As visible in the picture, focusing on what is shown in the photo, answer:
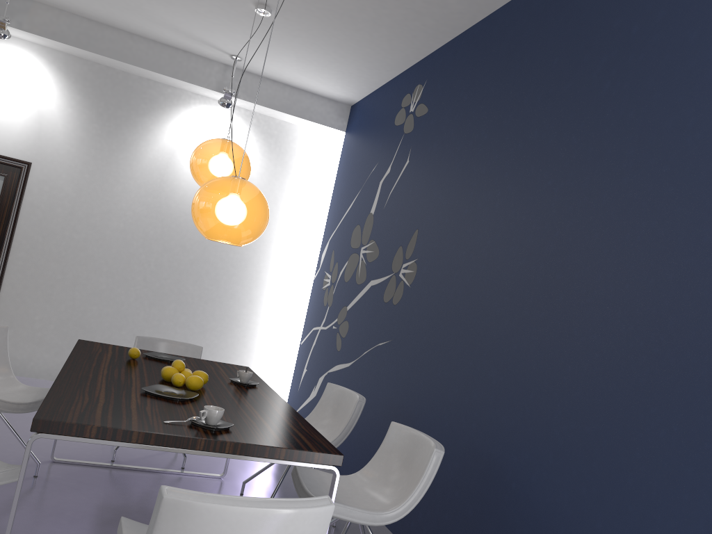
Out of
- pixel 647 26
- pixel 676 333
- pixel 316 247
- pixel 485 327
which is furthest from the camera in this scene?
pixel 316 247

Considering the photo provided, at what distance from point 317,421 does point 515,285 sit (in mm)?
1708

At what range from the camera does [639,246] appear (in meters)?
2.53

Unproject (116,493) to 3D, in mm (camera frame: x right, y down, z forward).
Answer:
(-1404, 1327, 3614)

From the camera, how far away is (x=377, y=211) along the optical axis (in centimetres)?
539

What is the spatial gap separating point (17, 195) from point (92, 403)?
4.39 meters

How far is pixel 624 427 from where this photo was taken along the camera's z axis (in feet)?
7.88

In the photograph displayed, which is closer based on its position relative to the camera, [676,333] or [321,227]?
[676,333]

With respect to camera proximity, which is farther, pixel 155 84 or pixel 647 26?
pixel 155 84

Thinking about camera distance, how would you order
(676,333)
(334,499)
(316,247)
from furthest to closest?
(316,247) > (334,499) > (676,333)

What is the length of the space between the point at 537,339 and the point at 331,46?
3.42 metres

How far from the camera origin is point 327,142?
23.2 ft

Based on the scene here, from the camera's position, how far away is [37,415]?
82.4 inches

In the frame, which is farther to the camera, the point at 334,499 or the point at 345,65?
the point at 345,65

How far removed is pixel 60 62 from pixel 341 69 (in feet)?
9.16

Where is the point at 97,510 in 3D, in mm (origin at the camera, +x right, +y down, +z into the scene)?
(-1394, 1311, 3327)

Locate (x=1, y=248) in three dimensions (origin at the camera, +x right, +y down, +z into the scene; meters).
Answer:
(-3.43, -0.18, 5.96)

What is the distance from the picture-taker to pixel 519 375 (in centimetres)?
308

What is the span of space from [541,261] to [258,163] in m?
4.34

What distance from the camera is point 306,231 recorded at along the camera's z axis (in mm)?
6993

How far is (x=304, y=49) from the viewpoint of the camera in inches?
217

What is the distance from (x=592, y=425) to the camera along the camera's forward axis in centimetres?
256

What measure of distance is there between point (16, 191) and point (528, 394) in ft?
17.3
